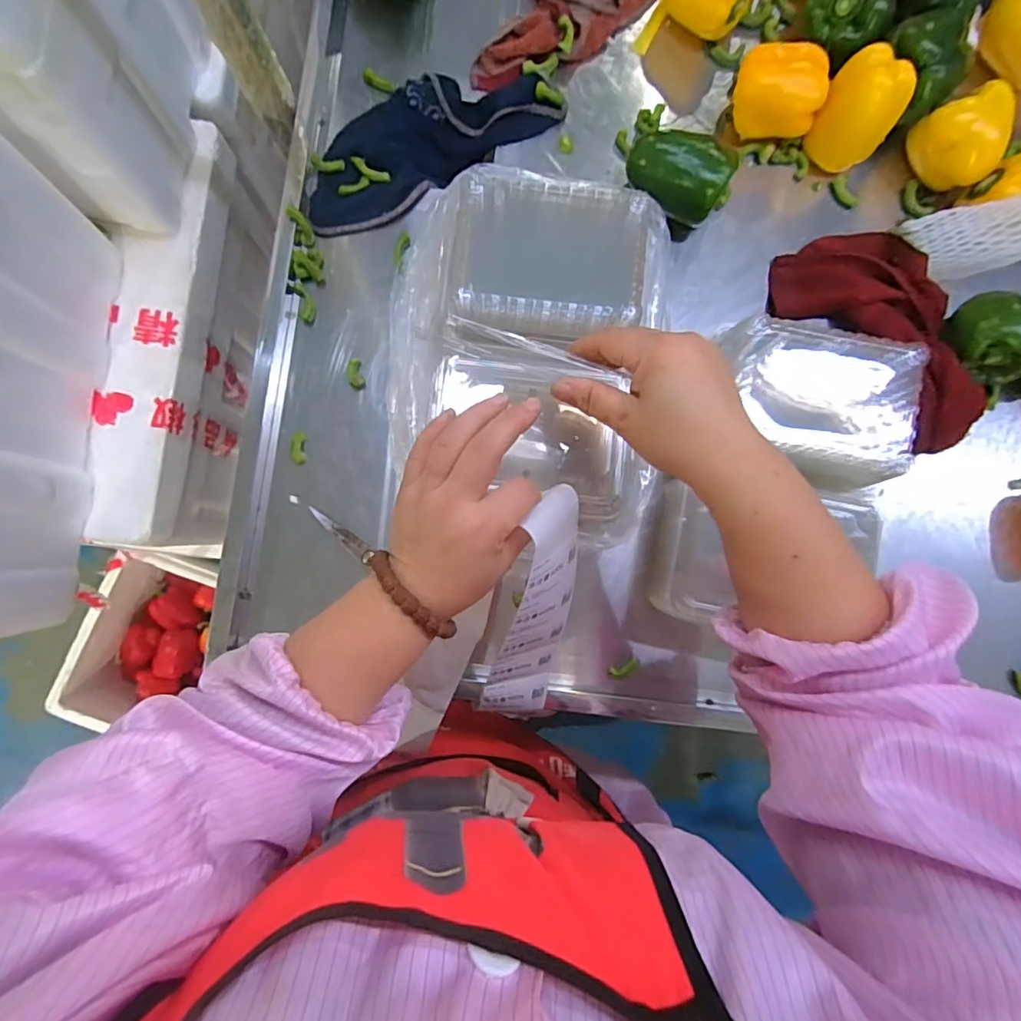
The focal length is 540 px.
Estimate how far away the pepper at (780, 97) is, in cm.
54.7
